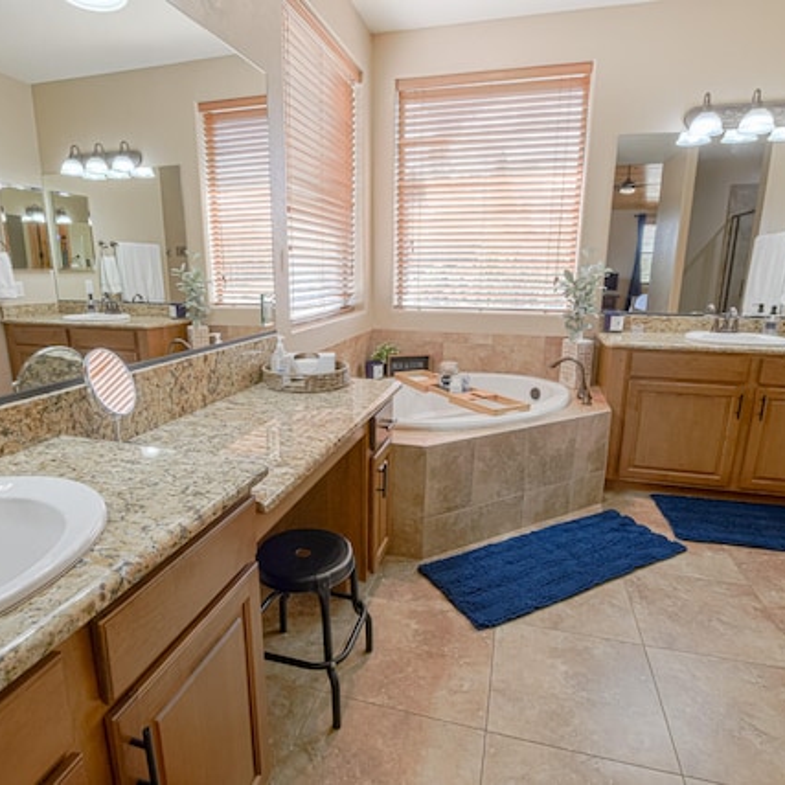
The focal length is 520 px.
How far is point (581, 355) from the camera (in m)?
3.062
